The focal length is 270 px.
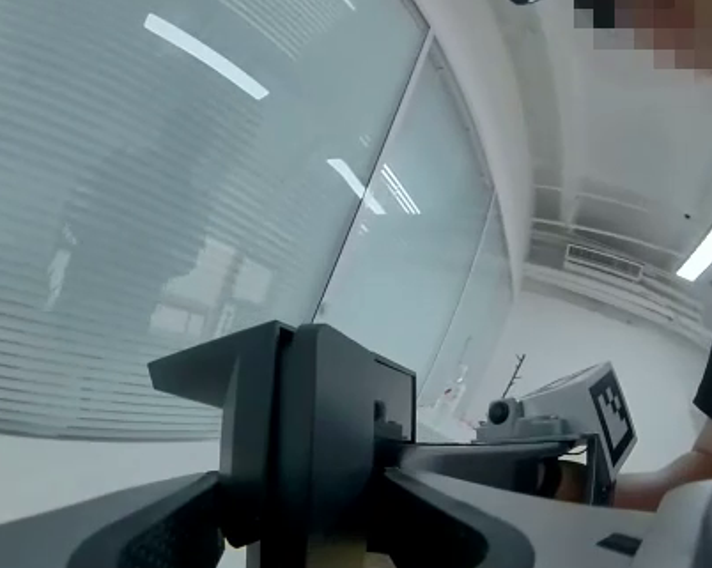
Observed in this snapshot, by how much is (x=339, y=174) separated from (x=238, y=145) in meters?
0.283

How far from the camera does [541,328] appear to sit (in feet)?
10.144

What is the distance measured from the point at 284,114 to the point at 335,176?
20.1 centimetres

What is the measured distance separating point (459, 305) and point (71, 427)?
5.884ft

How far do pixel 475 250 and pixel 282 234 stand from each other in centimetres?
136.4

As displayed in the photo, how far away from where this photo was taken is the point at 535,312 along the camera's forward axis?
10.450 ft

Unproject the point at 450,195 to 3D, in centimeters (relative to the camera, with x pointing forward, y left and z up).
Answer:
(123.1, -43.1, 40.6)

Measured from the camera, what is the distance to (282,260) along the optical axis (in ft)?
2.050

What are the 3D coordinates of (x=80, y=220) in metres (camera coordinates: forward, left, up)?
(0.297, 0.423, 0.129)

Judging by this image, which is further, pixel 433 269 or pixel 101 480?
pixel 433 269

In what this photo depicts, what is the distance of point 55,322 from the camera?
275 mm

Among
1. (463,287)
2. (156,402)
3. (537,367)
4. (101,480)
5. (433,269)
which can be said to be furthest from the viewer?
(537,367)

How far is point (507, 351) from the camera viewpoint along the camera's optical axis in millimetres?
3148

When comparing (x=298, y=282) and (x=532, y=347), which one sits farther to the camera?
(x=532, y=347)

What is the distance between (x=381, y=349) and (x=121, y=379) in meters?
0.878

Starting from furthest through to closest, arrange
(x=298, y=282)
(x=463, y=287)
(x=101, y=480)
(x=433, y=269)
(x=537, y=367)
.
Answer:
(x=537, y=367), (x=463, y=287), (x=433, y=269), (x=298, y=282), (x=101, y=480)

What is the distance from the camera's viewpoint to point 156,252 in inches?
15.99

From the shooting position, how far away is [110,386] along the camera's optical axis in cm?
35.5

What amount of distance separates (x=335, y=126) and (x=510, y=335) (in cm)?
337.0

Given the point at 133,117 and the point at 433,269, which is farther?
the point at 433,269

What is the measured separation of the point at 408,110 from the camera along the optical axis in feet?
2.897

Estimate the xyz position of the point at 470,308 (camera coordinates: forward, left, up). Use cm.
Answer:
(183.1, -78.9, -15.1)

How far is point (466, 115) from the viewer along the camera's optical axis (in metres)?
1.245
